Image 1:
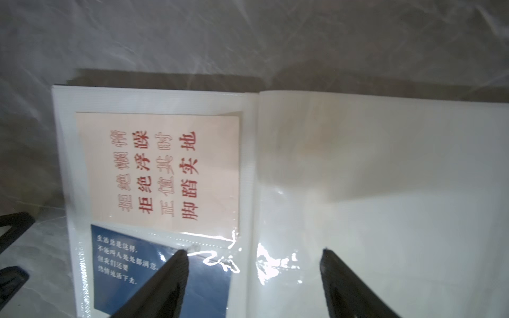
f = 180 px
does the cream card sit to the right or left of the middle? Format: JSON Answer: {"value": "left"}
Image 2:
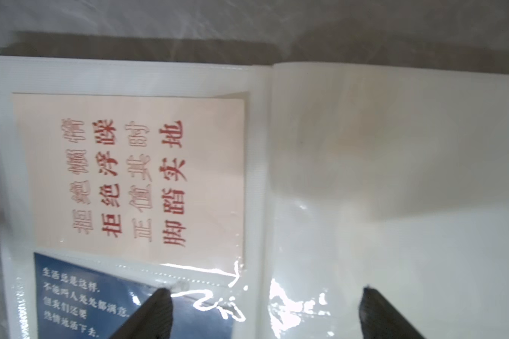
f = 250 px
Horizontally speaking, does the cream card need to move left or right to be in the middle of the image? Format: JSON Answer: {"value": "right"}
